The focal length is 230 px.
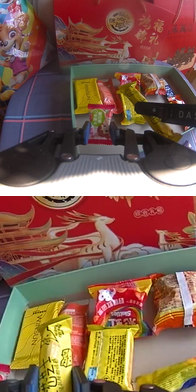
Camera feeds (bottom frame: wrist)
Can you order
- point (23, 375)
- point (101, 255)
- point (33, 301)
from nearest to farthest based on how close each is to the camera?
1. point (23, 375)
2. point (101, 255)
3. point (33, 301)

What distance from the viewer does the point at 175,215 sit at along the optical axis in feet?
0.88

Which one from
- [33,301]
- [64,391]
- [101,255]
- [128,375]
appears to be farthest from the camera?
[33,301]

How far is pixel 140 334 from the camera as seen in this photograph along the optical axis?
10.49 inches

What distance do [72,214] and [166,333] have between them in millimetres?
187

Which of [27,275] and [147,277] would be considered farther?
[27,275]

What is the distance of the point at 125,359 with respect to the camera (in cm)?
23.4

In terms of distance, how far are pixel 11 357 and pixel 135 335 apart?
17.1cm

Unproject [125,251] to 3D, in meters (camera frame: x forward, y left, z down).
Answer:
(0.316, -0.039, -0.060)

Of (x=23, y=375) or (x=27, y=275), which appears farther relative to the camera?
(x=27, y=275)

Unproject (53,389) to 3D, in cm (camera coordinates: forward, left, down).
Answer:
(12.0, 2.4, 5.5)

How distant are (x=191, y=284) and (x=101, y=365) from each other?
140 millimetres

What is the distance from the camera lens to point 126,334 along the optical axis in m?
0.25

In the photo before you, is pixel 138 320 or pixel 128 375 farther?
pixel 138 320

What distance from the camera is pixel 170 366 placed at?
21.7cm

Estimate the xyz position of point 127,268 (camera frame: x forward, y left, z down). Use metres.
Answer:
(0.307, -0.041, -0.035)

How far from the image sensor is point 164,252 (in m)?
0.29

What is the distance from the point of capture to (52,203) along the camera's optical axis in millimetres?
262

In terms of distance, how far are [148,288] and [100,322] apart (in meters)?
0.07

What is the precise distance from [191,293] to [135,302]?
0.07 meters

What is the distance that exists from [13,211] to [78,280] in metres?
0.13

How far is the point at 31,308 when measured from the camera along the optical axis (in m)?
0.34

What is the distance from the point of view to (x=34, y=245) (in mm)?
313
